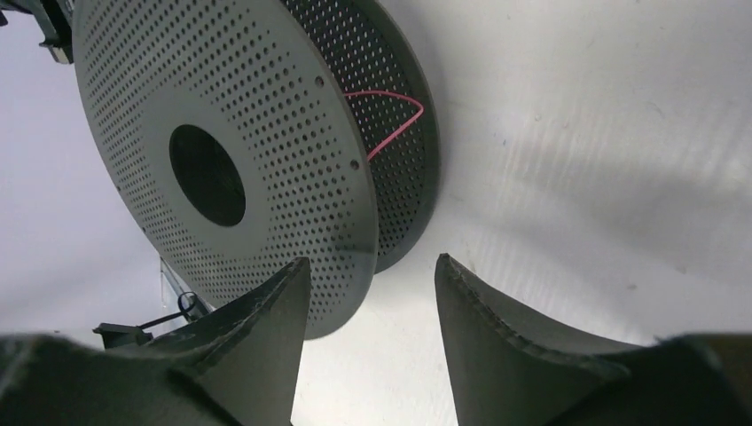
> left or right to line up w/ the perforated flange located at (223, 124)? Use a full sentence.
The perforated flange located at (223, 124) is positioned to the gripper's left.
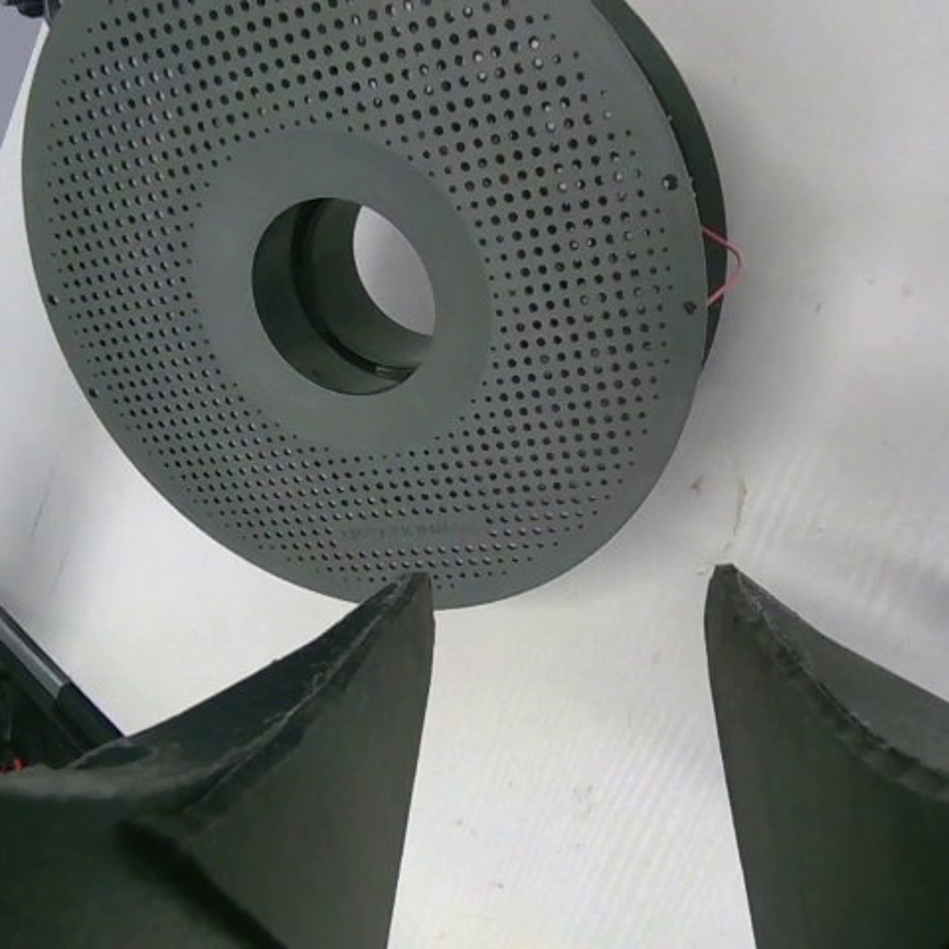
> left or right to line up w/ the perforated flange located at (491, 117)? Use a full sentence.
The perforated flange located at (491, 117) is positioned to the gripper's left.
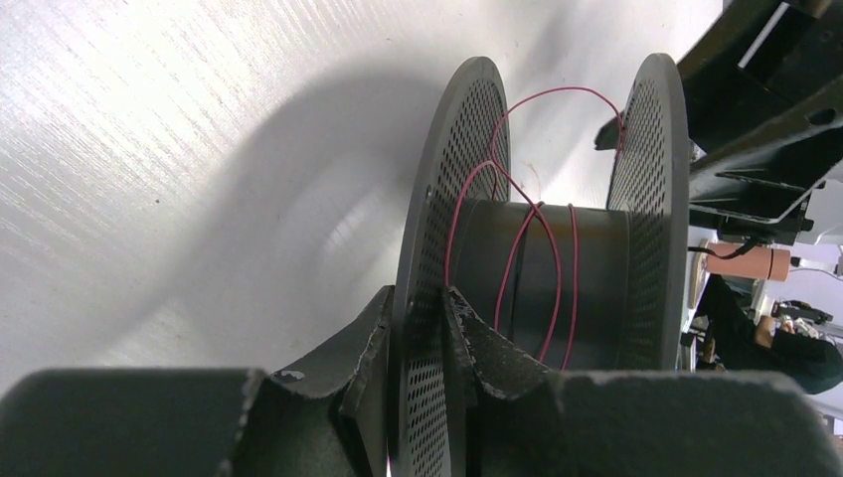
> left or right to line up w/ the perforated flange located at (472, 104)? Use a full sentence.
The perforated flange located at (472, 104) is positioned to the gripper's right.
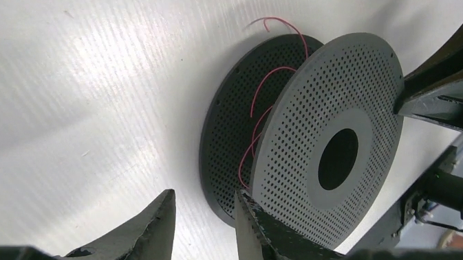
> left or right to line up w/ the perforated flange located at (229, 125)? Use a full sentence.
The perforated flange located at (229, 125) is positioned to the gripper's right.
